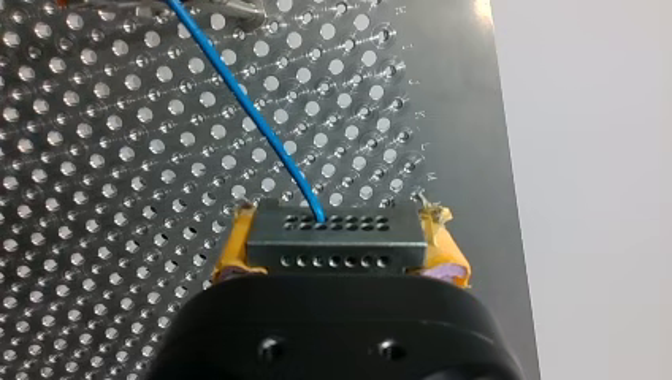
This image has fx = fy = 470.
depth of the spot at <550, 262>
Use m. That's 0.332 meters.
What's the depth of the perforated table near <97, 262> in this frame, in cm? The depth is 32.2 centimeters.
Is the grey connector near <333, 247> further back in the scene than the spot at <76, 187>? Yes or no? No.
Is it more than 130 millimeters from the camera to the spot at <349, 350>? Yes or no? No.
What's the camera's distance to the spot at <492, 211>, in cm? Roughly 30.6 centimeters.
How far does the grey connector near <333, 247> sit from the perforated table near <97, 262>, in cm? ~25.9 centimeters
